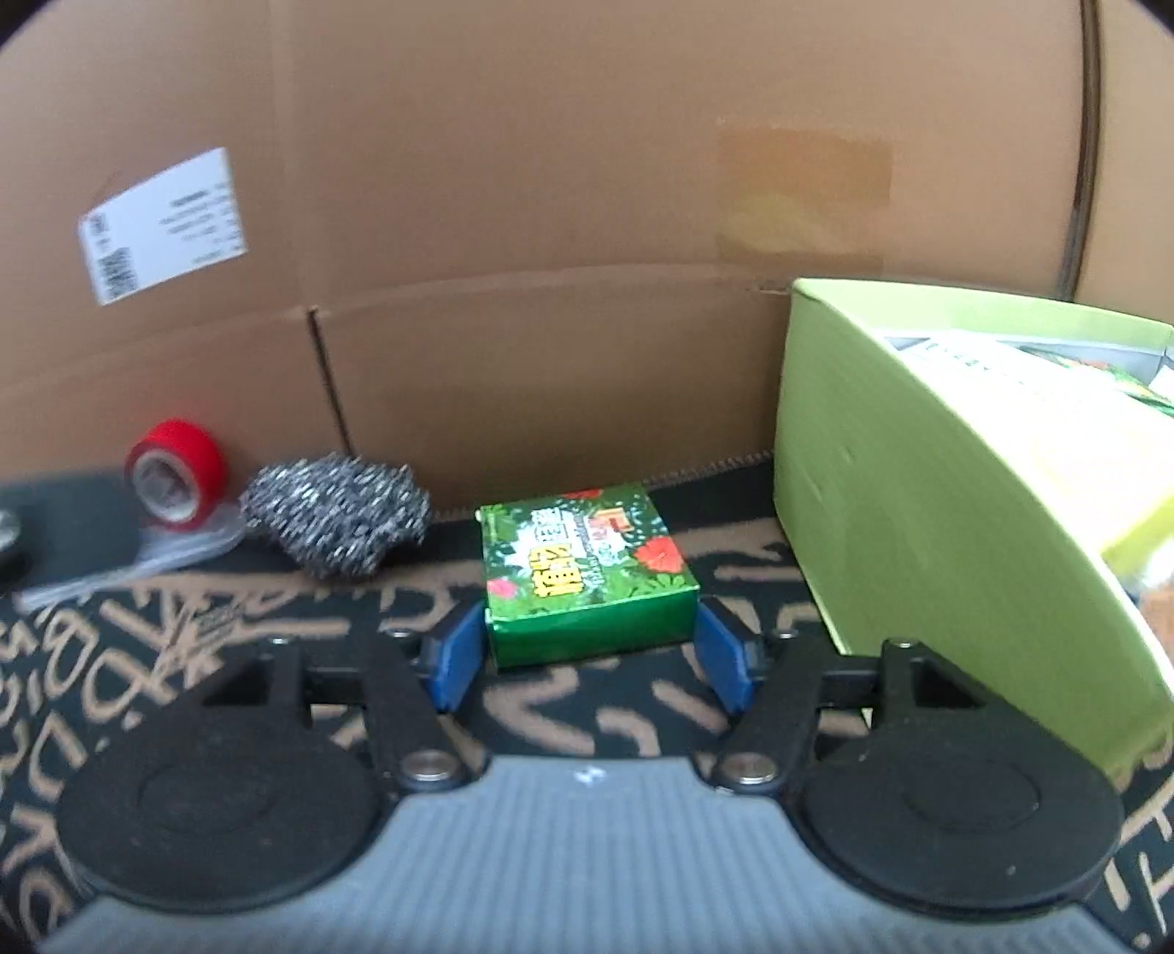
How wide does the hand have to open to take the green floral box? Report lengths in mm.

I'd put it at 51 millimetres.

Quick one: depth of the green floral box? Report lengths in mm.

139 millimetres, roughly.

